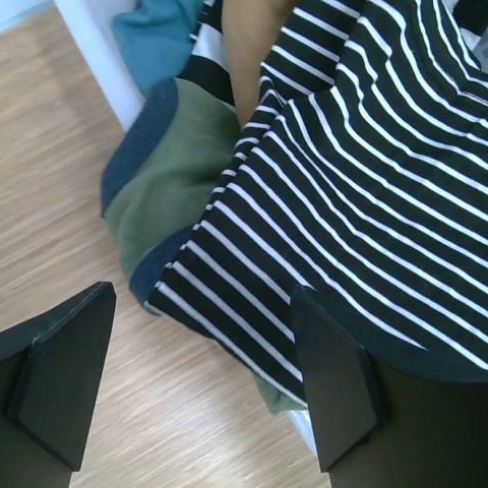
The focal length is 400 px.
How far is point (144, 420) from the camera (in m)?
0.30
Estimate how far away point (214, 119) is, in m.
0.20
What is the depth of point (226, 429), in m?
0.31
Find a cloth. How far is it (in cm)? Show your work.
Position in the image: (151, 33)
Opposite edges: (120, 48), (191, 48)
Span in pixels = 191 − 120 = 71 px
Real span ≈ 3.8 cm
Distance from the camera = focal length × real span / span in pixels = 400 × 3.8 / 71 = 21.4 cm
